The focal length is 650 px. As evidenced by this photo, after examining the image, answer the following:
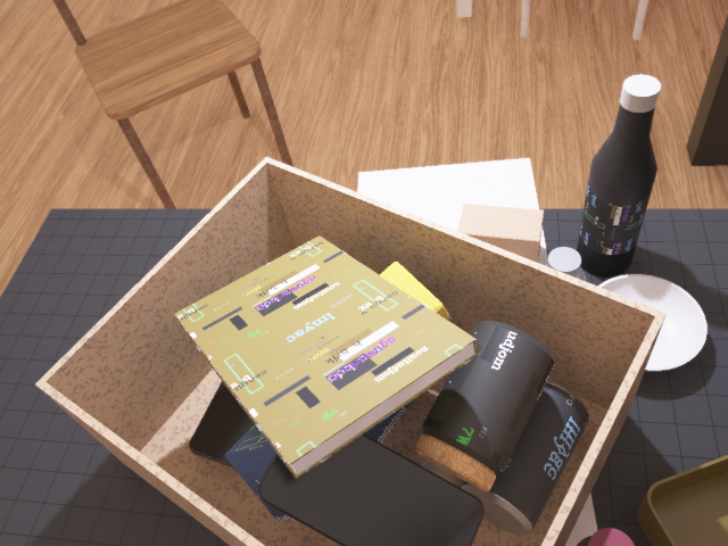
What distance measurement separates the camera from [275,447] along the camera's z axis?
0.445 metres

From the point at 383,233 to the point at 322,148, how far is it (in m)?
1.563

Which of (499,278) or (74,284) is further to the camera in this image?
(74,284)

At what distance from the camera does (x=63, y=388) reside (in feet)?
1.801

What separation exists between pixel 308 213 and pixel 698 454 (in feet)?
1.431

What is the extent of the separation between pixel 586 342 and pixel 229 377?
0.303 metres

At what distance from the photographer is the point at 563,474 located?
23.21 inches

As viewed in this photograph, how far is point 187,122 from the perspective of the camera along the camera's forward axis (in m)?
2.333

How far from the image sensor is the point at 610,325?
1.727 feet

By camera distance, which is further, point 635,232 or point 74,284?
point 74,284

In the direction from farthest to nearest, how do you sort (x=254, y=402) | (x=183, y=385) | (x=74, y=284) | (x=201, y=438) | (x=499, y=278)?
1. (x=74, y=284)
2. (x=183, y=385)
3. (x=201, y=438)
4. (x=499, y=278)
5. (x=254, y=402)

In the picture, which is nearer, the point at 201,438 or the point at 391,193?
the point at 201,438

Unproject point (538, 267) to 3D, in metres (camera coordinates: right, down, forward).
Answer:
(0.142, -0.004, 0.529)

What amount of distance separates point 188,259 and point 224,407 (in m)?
0.152

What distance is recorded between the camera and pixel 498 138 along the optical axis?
2.044 metres

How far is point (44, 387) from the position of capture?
1.730ft

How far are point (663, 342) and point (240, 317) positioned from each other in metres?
0.419

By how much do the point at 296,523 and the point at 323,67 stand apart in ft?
6.809

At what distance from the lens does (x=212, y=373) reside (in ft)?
2.334

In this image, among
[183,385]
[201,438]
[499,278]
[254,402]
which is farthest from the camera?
[183,385]

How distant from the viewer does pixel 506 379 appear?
1.651 ft

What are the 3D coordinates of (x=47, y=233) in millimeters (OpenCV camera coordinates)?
(-435, -54, 894)

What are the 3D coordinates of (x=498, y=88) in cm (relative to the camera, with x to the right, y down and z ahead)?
(45.4, -62.3, 219.6)
